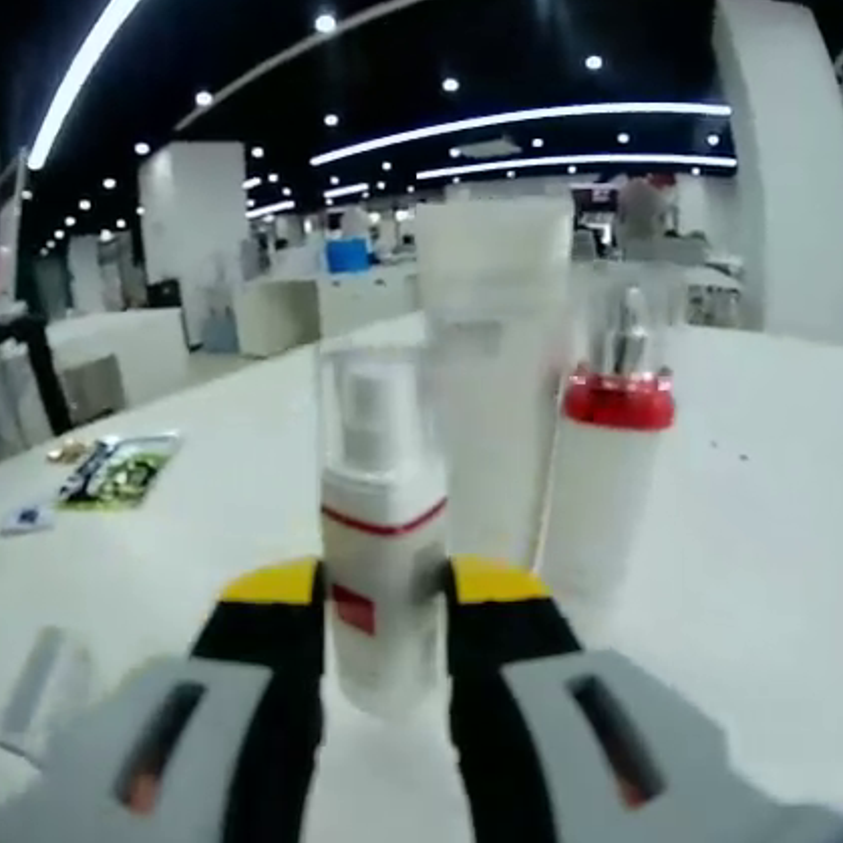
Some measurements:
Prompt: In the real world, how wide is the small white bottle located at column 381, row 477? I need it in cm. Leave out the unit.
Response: 3

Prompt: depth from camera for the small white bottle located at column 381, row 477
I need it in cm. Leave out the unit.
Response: 9

